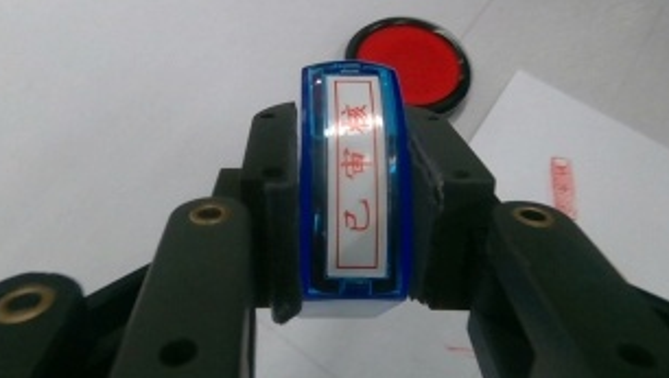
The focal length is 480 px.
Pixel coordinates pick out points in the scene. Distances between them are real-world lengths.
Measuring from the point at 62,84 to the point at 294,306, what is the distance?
0.713ft

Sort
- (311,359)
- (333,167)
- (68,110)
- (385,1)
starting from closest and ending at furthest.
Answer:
(333,167) < (311,359) < (68,110) < (385,1)

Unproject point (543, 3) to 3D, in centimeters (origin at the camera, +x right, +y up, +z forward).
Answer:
(13.2, 11.8, 30.6)

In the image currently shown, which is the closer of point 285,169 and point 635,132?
point 285,169

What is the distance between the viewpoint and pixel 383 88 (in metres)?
0.107

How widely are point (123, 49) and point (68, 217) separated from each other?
0.339 feet

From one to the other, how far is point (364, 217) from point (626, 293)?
0.048 metres

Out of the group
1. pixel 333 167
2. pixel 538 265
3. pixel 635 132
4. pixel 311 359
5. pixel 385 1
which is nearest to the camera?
pixel 538 265

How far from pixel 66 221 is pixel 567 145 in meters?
0.252

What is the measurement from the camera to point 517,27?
0.963 feet

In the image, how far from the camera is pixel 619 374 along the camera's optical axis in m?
0.052

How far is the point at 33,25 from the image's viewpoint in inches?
10.33

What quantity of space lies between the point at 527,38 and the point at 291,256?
0.257m

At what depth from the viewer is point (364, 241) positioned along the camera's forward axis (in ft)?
0.325

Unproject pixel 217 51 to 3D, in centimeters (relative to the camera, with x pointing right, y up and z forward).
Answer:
(-6.6, 7.8, 26.4)

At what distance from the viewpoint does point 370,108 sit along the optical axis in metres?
0.104

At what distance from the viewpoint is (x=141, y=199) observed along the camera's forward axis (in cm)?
21.9

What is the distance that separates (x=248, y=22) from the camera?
276 mm

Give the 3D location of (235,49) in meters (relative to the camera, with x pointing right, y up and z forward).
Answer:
(-0.057, 0.079, 0.267)

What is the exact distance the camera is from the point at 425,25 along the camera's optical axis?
27.0cm

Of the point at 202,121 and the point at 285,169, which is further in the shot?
the point at 202,121

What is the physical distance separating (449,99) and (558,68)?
0.081 metres

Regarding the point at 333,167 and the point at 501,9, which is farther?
the point at 501,9
